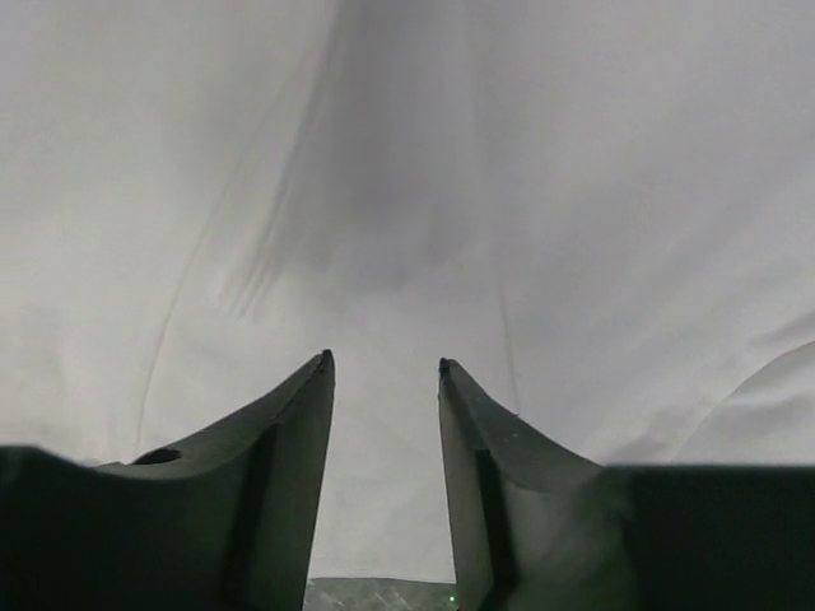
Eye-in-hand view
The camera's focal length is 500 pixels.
Only counting the approach direction, the white cloth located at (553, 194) is forward of the fingertip plane by 7.0 cm.
Compared with the fingertips, the white cloth sits off to the side by 6.0 cm right.
